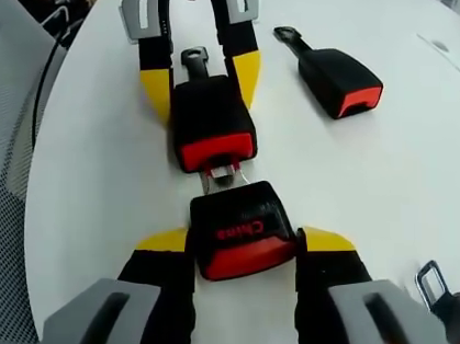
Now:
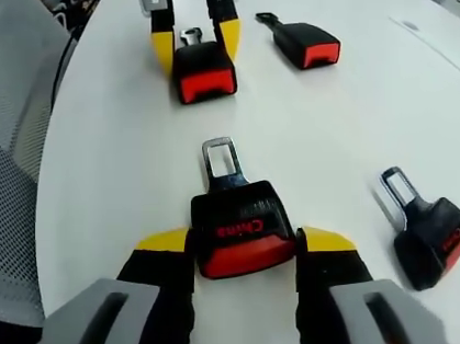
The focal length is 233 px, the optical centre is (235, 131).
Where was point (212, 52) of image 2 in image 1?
[223, 97]
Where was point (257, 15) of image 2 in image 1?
[276, 31]
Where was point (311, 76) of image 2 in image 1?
[345, 127]
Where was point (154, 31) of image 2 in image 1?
[143, 68]
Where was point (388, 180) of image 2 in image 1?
[419, 276]
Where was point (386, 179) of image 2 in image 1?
[418, 276]
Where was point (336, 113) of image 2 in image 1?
[373, 185]
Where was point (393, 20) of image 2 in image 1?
[422, 38]
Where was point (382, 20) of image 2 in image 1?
[411, 38]
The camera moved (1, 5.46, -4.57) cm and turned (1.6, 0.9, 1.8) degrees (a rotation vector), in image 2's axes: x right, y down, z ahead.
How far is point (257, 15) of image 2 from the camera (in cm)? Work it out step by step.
Same point in image 1: (276, 31)
Lens distortion: too large to triangulate
Depth ≈ 31.8 cm
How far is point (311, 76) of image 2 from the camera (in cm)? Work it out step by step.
Same point in image 1: (345, 127)
Lens distortion: too large to triangulate
Depth ≈ 22.2 cm
